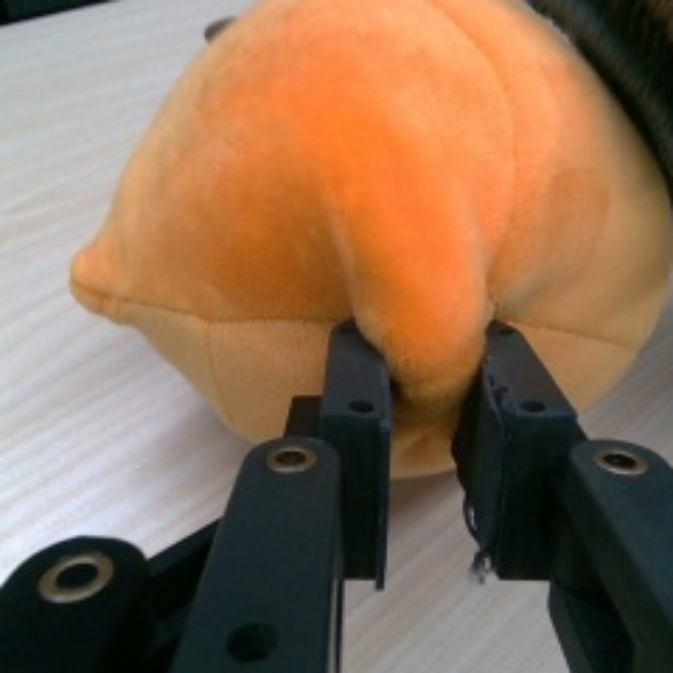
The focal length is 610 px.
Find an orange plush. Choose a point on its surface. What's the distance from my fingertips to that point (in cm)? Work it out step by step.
Where the fingertips would meet: pixel (422, 377), depth ≈ 11.4 cm
Orange plush: pixel (393, 175), depth ≈ 8.8 cm
Forward = object depth − fingertip depth = 8.8 − 11.4 = -2.6 cm
Right of the fingertips ≈ -0.6 cm
Down from the fingertips ≈ -3.1 cm
Straight-line distance = √(forward² + right² + down²) = √((-2.6)² + (-0.6)² + (-3.1)²) = 4.1 cm
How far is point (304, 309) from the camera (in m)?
0.100
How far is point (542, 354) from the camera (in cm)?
11.9
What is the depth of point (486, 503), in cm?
8.1
